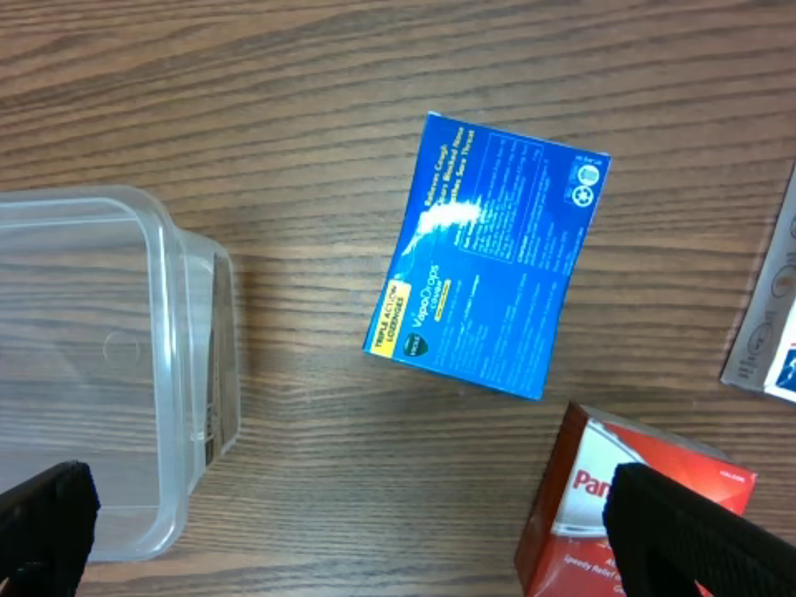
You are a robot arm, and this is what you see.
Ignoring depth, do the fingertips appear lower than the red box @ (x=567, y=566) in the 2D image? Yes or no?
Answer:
no
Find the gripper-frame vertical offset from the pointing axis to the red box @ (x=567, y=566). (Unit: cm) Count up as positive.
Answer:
-13.1
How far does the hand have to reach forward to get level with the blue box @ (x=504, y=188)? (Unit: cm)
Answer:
16.2
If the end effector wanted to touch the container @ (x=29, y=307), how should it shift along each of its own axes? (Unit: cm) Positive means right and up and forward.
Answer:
(-17.9, -6.0, 19.9)
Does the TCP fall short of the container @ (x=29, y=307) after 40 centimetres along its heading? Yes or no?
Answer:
no
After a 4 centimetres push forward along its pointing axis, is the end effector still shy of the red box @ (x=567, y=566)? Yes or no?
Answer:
yes
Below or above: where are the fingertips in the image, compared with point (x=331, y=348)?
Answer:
below
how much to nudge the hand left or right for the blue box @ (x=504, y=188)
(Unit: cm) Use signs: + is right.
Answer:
7.0
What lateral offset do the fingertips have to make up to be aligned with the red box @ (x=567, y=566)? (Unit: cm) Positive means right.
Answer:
9.7
